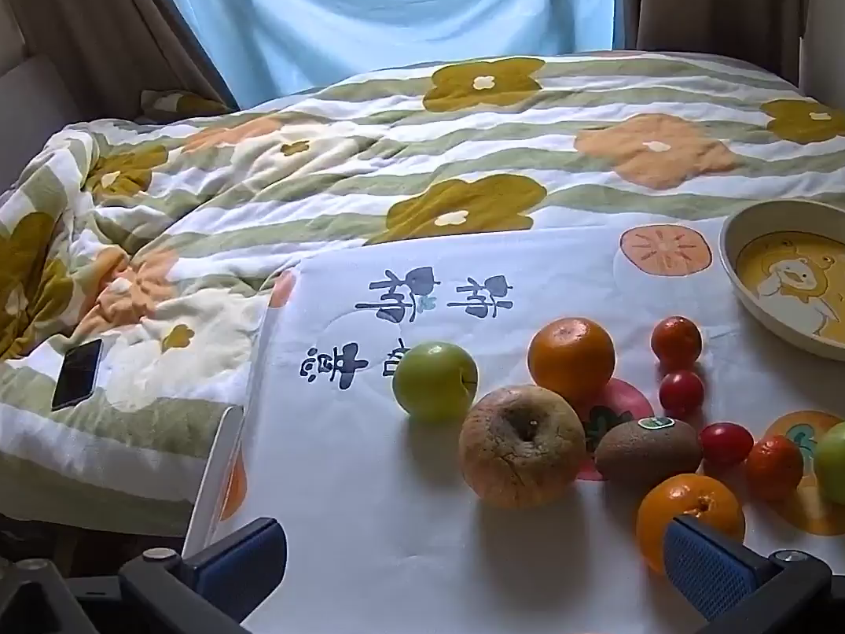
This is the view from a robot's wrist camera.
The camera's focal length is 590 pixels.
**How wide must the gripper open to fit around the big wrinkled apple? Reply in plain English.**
A grasp on the big wrinkled apple requires a jaw opening of about 70 mm.

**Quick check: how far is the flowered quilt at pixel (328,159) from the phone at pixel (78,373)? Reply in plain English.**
The Euclidean distance from the flowered quilt to the phone measures 615 mm.

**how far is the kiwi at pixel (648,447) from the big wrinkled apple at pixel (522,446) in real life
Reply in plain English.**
Straight-line distance, the big wrinkled apple to the kiwi: 76 mm.

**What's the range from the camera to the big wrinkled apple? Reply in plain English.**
Looking through the camera, the big wrinkled apple is about 313 mm away.

